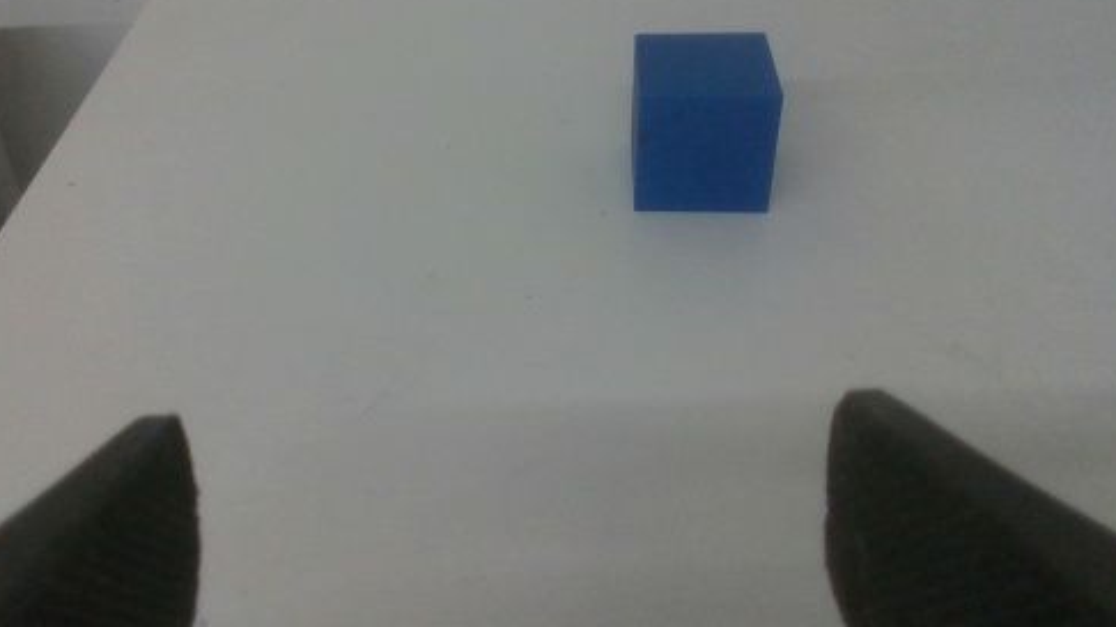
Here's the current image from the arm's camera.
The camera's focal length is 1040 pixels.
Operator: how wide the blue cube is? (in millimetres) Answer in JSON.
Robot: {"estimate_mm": 49}
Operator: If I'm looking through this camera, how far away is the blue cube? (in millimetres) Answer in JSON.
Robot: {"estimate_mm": 356}
